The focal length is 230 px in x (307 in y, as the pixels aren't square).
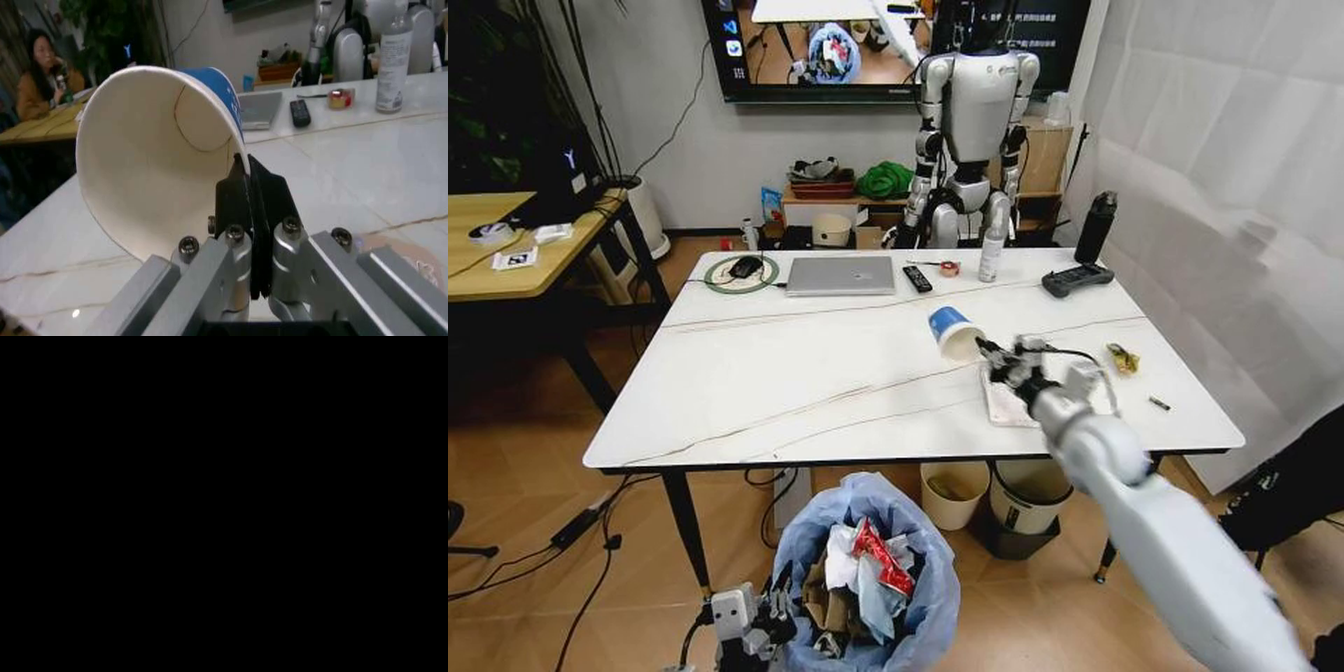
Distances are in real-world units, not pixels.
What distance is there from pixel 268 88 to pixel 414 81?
152.6 cm

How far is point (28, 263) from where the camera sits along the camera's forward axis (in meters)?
0.497

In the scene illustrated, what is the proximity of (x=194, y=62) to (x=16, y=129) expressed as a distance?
1740 millimetres

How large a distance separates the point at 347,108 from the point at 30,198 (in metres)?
2.314

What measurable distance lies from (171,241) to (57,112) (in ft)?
6.364

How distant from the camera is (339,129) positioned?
21.52 inches

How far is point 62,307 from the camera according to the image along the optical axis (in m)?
0.391

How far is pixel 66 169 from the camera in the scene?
2.084m

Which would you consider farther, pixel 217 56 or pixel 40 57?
pixel 217 56

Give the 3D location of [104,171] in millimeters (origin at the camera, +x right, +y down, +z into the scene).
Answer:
(-87, 1, 166)

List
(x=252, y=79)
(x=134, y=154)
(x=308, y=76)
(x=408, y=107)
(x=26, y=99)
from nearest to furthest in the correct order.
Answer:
(x=134, y=154), (x=408, y=107), (x=308, y=76), (x=26, y=99), (x=252, y=79)

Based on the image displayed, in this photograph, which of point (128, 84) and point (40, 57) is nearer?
point (128, 84)

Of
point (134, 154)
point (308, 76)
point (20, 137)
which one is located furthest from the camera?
point (20, 137)

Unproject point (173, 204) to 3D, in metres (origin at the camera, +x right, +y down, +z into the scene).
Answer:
(-0.041, 0.022, 0.192)

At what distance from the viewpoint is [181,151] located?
7.87 inches

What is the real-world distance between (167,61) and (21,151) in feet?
5.111

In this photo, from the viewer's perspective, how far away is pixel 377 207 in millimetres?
365

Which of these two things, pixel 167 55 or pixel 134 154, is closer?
pixel 134 154

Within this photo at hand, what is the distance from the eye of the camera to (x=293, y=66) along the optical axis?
1.989m

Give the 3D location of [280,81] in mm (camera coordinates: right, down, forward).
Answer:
(532, -597, 2046)

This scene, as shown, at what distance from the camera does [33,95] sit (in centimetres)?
179.6

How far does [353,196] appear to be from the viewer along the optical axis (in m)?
0.393

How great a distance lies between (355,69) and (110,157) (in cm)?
85.0
